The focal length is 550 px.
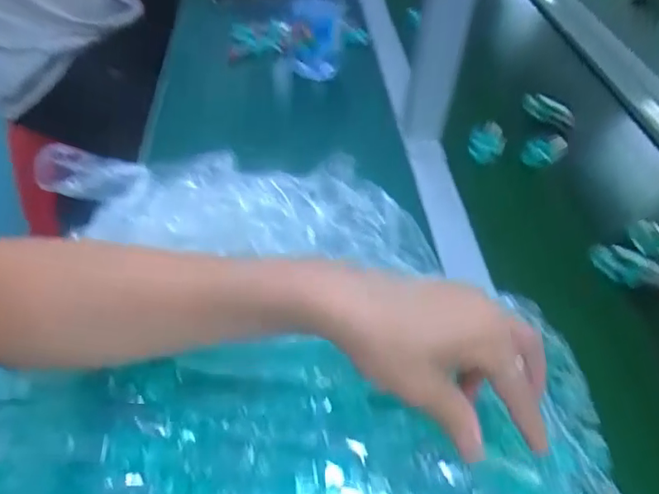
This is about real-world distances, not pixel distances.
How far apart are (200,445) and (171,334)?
0.260ft

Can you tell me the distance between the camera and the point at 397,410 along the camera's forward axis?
333 millimetres

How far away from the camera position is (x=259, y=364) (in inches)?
14.17

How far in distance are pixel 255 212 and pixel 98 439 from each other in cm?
17.3

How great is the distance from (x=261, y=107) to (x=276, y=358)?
0.664 m

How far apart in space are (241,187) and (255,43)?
461mm

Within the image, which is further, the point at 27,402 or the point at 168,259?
the point at 27,402

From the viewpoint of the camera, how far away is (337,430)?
1.108 ft

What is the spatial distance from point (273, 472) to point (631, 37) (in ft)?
4.158

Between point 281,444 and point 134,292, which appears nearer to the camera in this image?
point 134,292

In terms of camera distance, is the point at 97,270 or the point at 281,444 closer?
the point at 97,270

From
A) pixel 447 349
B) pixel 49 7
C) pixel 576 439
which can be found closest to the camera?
pixel 447 349

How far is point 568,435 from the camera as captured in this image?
1.221ft

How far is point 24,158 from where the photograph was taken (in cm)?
109.2

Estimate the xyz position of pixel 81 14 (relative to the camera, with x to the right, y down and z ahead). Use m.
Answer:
(-0.423, -0.397, 0.936)

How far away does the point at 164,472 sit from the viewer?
1.053ft

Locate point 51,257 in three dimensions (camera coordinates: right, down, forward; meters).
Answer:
(-0.157, 0.006, 0.310)

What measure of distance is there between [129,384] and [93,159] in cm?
14.9

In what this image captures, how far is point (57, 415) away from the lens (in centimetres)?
33.8

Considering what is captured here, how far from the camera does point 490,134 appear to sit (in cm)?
65.1

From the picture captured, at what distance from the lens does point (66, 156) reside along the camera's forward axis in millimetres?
359

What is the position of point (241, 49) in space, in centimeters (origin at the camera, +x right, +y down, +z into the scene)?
(-12.5, -28.2, 78.4)

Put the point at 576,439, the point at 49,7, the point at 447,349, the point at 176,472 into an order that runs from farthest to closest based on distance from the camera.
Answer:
the point at 49,7
the point at 576,439
the point at 176,472
the point at 447,349
